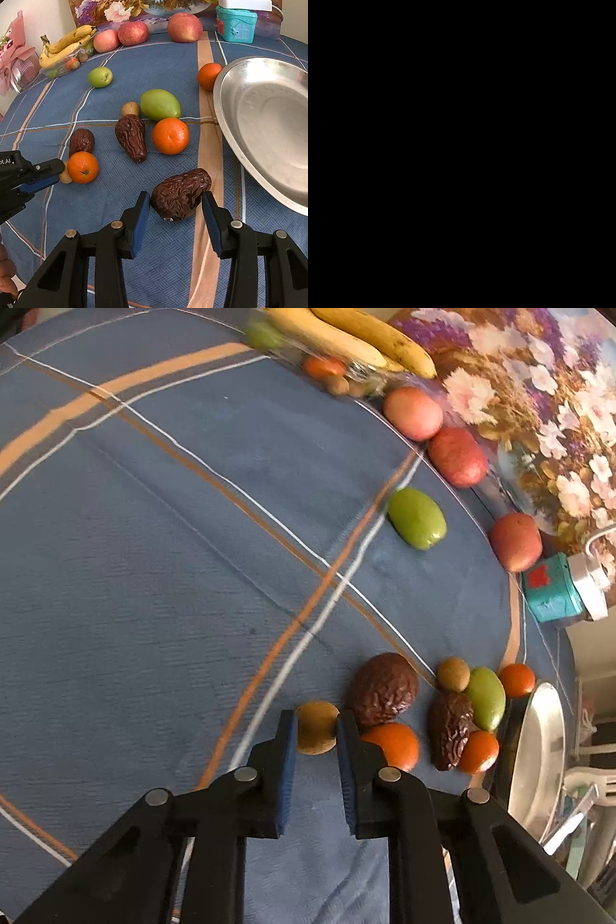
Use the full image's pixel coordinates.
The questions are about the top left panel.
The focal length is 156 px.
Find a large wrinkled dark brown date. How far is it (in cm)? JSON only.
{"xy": [183, 191], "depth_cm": 11.3}
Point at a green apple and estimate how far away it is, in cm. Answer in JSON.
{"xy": [100, 76], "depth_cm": 20.9}
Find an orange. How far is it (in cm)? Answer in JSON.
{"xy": [209, 76], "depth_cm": 16.6}
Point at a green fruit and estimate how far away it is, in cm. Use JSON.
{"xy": [160, 104], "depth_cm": 15.3}
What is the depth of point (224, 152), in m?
0.15
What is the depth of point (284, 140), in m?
0.15
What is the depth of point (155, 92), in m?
0.16
